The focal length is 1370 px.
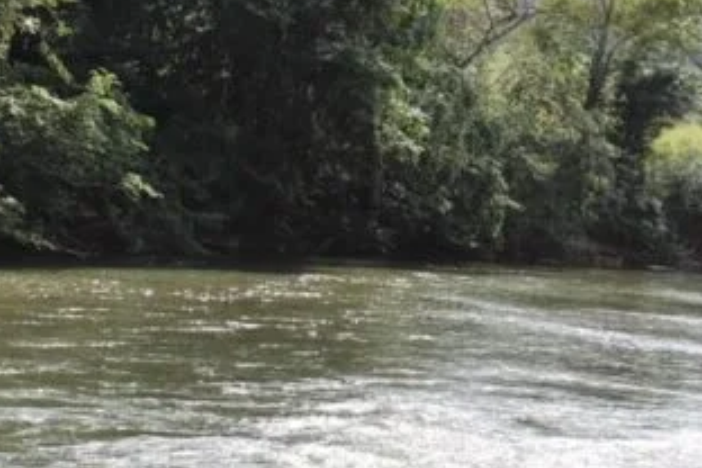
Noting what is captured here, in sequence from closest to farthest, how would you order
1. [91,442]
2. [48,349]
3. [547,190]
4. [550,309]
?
[91,442], [48,349], [550,309], [547,190]

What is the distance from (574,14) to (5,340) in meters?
32.3

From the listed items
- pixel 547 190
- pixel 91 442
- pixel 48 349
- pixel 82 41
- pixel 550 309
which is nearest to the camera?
pixel 91 442

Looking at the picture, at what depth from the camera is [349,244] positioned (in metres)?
33.4

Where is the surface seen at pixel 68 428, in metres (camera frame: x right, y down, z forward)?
(-1.79, 1.23, 8.75)

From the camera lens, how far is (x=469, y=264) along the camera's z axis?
3424 centimetres

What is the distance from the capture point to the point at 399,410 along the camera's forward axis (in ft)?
34.2

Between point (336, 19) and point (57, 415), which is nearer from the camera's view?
point (57, 415)

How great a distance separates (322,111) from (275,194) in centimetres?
220

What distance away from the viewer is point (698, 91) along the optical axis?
43.9 m

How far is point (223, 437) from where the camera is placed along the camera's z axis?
8.77m

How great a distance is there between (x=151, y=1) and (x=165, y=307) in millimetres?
12927

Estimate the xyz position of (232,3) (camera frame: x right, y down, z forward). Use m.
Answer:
(-2.44, -4.77, 28.18)

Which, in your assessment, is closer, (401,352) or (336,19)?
(401,352)

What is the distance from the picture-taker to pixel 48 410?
9361mm

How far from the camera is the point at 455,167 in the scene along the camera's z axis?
110 feet

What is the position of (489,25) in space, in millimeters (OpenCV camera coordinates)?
(4215, -6337, 41331)

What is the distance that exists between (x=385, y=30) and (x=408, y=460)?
22.7 m

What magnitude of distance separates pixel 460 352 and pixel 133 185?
1132 cm

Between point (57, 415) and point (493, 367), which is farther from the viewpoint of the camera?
point (493, 367)

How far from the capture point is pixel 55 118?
2371 centimetres

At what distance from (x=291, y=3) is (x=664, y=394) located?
707 inches

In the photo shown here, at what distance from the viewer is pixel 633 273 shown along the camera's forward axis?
121 feet
